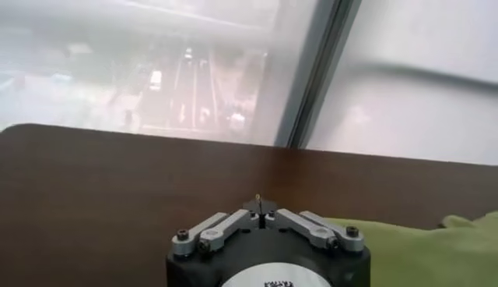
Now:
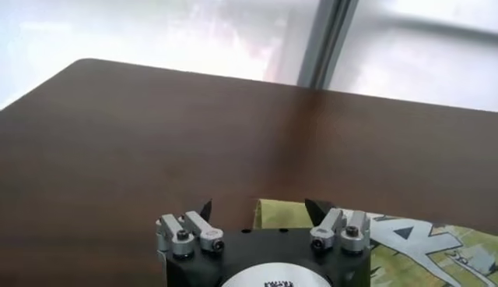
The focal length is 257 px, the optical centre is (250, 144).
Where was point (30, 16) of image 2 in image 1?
out of view
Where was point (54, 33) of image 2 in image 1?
out of view
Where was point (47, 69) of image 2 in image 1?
out of view
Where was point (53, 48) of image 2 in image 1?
out of view
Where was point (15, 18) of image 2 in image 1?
out of view
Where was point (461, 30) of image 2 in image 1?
out of view
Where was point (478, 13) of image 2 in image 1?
out of view
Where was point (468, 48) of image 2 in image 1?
out of view
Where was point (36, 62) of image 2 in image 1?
out of view
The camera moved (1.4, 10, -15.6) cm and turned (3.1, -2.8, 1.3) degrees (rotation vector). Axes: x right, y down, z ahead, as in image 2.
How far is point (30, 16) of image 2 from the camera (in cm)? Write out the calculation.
In image 1: out of view, so can't triangulate
Depth by eye ≈ 59.2 cm
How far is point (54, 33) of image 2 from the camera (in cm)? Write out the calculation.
In image 1: out of view, so can't triangulate
Depth by eye ≈ 61.7 cm
